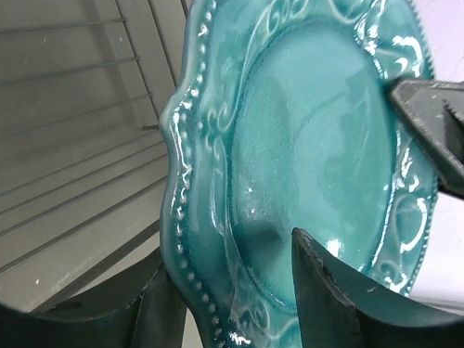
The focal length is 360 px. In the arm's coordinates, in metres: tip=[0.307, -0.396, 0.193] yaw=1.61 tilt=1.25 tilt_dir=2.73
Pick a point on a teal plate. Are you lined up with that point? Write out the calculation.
Teal plate: at (284, 136)
Spot straight below the gripper: (240, 237)
Offset right in the picture ≈ 0.007 m
Offset up in the picture ≈ 0.042 m
Picture right, in the arm's axes = (cos(yaw), sin(yaw)) = (cos(1.61), sin(1.61)) = (-0.039, 0.999)
Picture up, in the arm's axes = (-sin(yaw), cos(yaw)) = (-0.999, -0.039)
Move = offset right × picture right + offset up × picture up = 0.007 × (-0.039, 0.999) + 0.042 × (-0.999, -0.039) = (-0.042, 0.005) m
Target = tip + move = (0.307, -0.396) + (-0.042, 0.005) = (0.265, -0.391) m
Length of the move = √((-0.042)² + 0.005²) = 0.042 m
Lined up (within 0.02 m)? 0.042 ≥ 0.02, so no
